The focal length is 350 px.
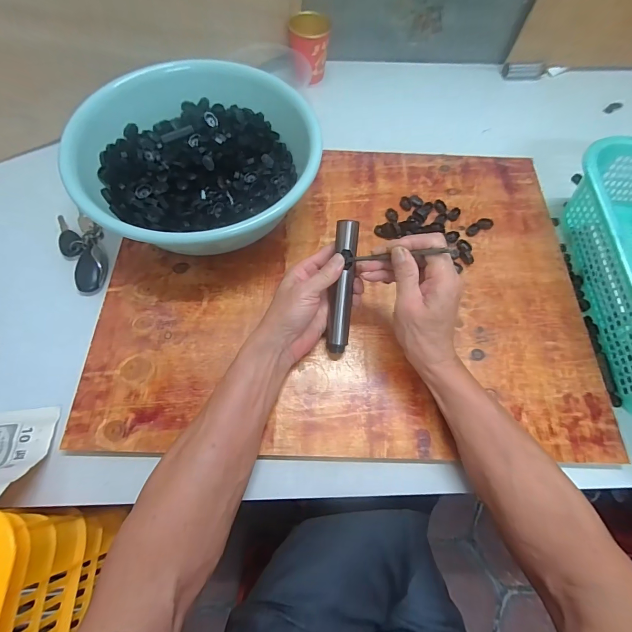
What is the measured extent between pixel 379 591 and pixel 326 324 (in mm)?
305

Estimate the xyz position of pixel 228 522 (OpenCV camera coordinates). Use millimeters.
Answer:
(-80, 189, 319)

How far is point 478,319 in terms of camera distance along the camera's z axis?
44.6 cm

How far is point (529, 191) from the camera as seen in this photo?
535mm

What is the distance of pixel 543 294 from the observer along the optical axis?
46.1cm

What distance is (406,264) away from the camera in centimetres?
33.9

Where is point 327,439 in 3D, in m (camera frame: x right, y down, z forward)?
(0.013, 0.134, 0.378)

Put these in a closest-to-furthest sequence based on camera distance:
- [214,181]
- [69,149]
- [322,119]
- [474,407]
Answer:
[474,407]
[69,149]
[214,181]
[322,119]

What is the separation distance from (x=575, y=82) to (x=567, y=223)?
355mm

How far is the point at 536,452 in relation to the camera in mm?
321

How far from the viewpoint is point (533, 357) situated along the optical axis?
0.42 metres

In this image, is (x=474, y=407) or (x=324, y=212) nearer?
(x=474, y=407)

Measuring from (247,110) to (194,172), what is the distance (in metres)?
0.12

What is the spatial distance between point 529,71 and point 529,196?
31.0 centimetres

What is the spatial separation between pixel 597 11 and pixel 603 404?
2.164 feet

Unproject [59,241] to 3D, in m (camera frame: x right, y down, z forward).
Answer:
(-0.352, -0.102, 0.480)

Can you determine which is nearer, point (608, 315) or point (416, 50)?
point (608, 315)

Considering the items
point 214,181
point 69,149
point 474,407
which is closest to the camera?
point 474,407

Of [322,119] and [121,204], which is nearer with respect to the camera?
[121,204]

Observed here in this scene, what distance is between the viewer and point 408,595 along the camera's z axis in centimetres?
42.1

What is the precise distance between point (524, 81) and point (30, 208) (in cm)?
87.2

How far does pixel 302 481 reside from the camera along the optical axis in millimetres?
387

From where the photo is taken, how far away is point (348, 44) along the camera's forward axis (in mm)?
649
